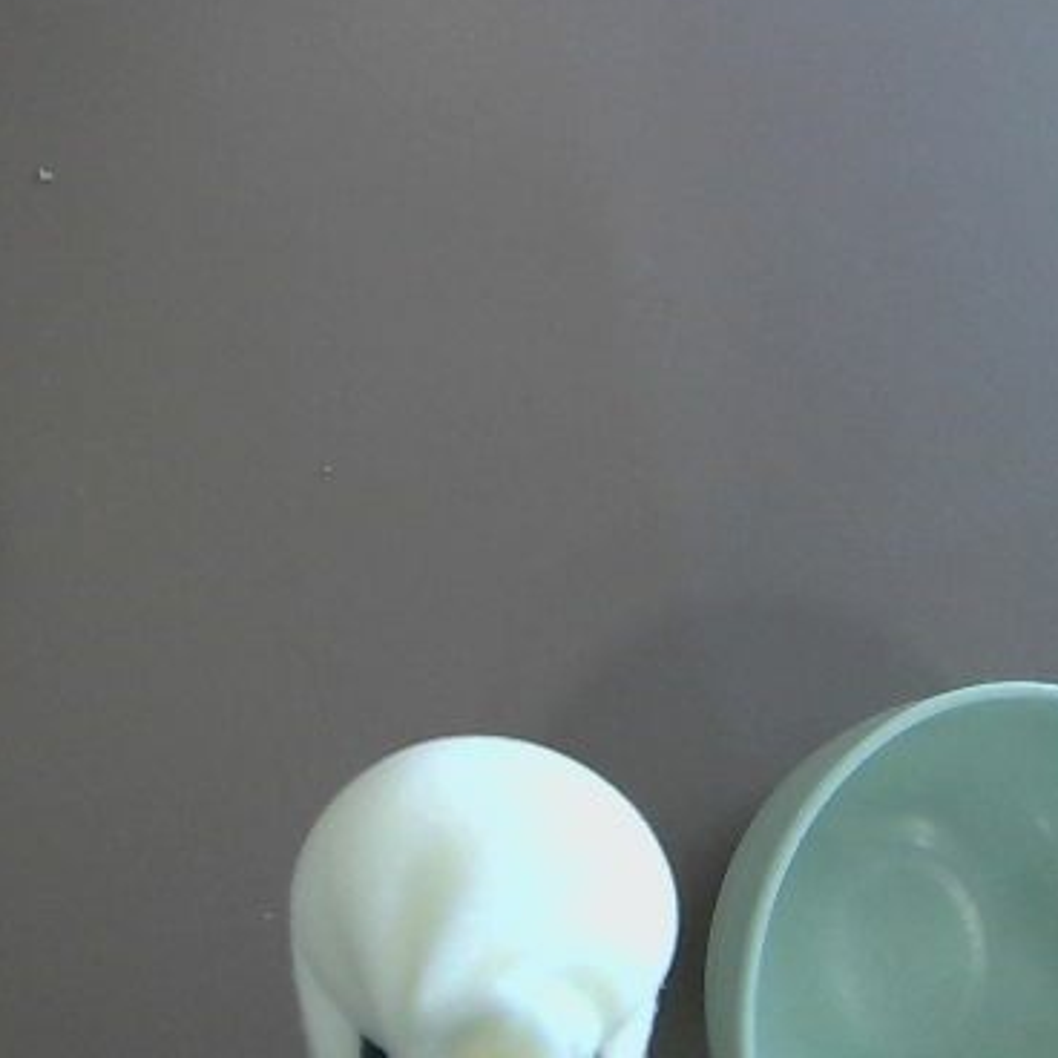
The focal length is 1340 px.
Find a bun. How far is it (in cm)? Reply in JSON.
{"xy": [487, 886], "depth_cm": 11.9}
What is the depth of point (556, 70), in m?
0.347
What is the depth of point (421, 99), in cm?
33.6
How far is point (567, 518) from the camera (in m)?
0.324
